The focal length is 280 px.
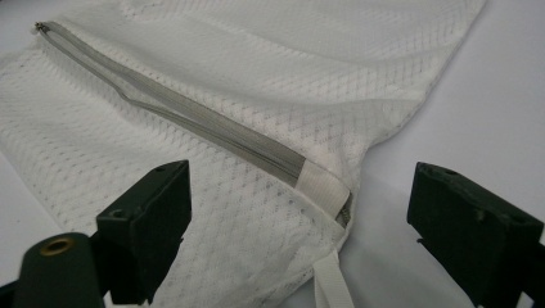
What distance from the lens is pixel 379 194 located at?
136 mm

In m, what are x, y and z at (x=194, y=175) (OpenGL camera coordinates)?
(-0.040, -0.011, -0.146)

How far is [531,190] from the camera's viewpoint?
0.131 metres

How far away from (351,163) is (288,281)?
0.191ft

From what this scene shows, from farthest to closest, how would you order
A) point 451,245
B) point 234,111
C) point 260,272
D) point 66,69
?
point 66,69, point 234,111, point 260,272, point 451,245

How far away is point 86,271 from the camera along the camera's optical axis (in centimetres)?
4.9

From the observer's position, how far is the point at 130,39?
241 millimetres

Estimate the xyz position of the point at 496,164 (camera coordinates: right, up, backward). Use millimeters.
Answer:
(115, -6, -142)

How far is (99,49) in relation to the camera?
0.636ft

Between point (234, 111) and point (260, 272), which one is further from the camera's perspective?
point (234, 111)

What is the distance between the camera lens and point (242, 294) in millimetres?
108

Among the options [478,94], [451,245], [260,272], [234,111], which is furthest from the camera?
[478,94]

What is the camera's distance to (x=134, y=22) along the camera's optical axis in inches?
10.34

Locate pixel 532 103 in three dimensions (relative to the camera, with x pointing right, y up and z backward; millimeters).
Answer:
(158, 31, -168)

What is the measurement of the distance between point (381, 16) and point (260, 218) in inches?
8.56

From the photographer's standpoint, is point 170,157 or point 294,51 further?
point 294,51

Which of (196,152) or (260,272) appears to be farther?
(196,152)

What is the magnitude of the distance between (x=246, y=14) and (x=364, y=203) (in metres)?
0.212

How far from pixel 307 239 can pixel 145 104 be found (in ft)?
0.421

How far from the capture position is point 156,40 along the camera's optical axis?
0.237 m

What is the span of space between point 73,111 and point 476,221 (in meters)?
0.222

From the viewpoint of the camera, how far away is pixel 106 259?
0.202 feet

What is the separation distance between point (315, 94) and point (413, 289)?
0.120 meters
